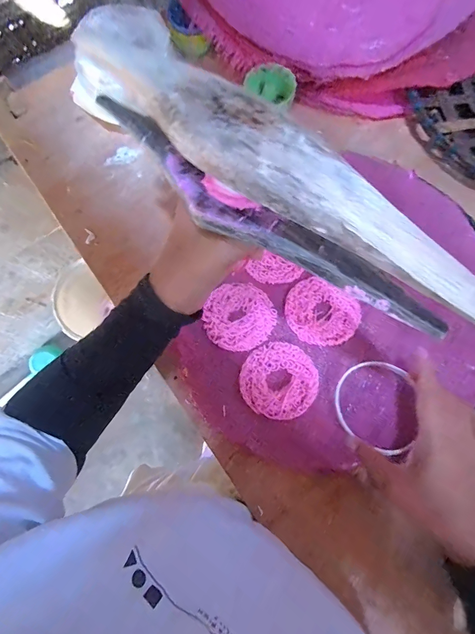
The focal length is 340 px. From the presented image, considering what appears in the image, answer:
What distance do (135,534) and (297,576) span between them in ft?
0.452

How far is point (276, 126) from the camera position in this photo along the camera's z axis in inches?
7.31

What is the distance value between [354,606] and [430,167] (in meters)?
0.493

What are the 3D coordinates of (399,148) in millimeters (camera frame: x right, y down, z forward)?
(208, -216, 438)

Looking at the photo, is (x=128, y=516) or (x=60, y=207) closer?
(x=128, y=516)

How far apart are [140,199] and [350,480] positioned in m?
0.400

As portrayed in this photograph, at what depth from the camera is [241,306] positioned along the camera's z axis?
0.382 m

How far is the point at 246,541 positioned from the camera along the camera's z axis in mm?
289

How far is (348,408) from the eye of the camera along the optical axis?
0.358 m

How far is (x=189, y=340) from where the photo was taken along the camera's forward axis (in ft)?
1.234

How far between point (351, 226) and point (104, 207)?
1.146ft

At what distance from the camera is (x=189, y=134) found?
0.618 ft

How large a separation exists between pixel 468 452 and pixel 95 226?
451 mm

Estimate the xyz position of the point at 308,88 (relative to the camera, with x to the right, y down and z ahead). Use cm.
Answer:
(9.1, -29.1, 43.5)

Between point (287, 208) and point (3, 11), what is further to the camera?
point (3, 11)

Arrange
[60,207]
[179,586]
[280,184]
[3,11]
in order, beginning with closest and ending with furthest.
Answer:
[280,184] → [179,586] → [60,207] → [3,11]

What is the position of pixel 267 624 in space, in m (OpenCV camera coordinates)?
(0.020, 0.206, 0.229)

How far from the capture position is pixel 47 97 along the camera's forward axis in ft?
1.489

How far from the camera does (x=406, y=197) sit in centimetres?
40.6

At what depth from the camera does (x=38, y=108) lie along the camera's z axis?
1.500ft

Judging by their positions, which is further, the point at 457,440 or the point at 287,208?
the point at 457,440

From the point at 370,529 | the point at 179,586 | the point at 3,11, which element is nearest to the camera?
the point at 179,586

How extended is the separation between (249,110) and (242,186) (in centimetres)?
4.4
